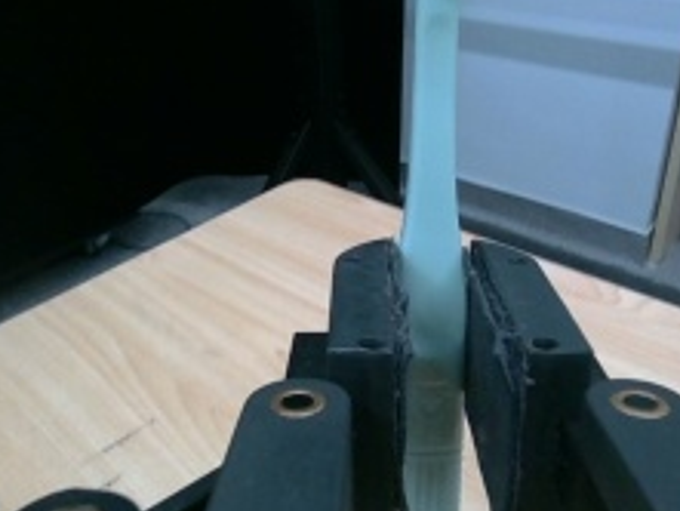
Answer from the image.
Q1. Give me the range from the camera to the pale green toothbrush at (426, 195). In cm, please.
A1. roughly 10 cm

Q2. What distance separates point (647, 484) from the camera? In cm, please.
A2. roughly 6 cm

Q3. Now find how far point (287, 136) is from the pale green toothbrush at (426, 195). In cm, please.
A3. roughly 162 cm

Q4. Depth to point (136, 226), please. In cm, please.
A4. roughly 175 cm

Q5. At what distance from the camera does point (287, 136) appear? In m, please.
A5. roughly 1.68 m

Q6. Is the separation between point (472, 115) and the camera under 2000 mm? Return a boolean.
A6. true

